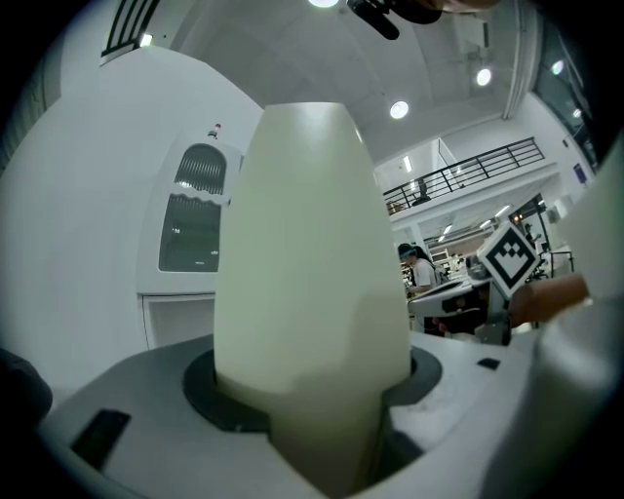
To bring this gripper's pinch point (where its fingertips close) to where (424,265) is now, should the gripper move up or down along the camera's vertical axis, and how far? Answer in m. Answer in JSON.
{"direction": "down", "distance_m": 0.123}

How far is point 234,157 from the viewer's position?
0.574 m

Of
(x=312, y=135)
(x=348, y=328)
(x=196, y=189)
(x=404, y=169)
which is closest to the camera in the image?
(x=348, y=328)

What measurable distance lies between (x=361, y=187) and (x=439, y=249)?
7243 mm

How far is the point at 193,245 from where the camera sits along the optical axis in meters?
0.376

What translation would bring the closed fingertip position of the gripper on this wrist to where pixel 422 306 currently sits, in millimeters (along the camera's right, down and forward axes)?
(152, 33, 70)

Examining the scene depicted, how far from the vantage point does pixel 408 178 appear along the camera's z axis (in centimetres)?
455.1

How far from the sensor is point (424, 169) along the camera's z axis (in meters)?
4.208

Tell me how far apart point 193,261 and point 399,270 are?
0.501m

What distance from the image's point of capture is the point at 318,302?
57 millimetres

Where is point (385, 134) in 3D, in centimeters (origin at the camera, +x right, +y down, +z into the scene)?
(218.2, -350.7, 360.2)

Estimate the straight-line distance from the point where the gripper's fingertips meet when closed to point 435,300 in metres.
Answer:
0.168

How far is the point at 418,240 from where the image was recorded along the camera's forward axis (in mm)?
3701

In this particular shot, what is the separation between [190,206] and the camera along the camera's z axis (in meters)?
0.390

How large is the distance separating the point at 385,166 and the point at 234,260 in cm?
569.0

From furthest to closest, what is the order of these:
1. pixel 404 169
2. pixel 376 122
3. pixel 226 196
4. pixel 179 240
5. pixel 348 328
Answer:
pixel 404 169
pixel 376 122
pixel 226 196
pixel 179 240
pixel 348 328

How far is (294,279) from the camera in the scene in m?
0.059

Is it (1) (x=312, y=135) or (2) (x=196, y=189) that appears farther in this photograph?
(2) (x=196, y=189)

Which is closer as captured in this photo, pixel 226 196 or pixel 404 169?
pixel 226 196

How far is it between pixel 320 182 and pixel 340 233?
0.030 meters

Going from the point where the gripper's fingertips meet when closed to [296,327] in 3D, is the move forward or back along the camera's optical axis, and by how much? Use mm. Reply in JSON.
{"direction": "back", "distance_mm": 56}

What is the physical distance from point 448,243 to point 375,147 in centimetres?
482.2

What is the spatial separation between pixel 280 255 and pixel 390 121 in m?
5.411

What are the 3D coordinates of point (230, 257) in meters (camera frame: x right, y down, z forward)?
(-0.038, 0.004, 0.061)

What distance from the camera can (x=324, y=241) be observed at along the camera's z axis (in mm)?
64

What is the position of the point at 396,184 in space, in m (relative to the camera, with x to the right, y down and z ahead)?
(3.005, -2.354, 4.765)
